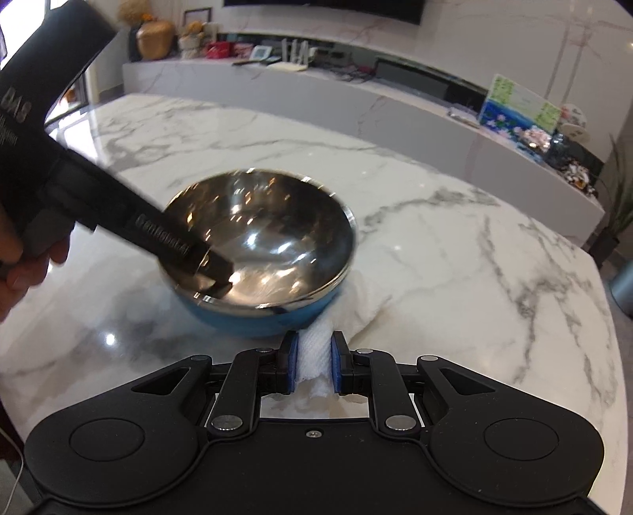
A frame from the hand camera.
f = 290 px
<question>I'd like the distance from the camera to the point at (250,70). I need it in meters.</question>
<answer>1.35 m</answer>
<question>I'd like the distance from the camera to the point at (137,149). I need it in meters.</question>
<answer>0.38 m</answer>
<question>I'd like the distance from the camera to the point at (181,139). I need it in meters.</question>
<answer>0.41 m</answer>
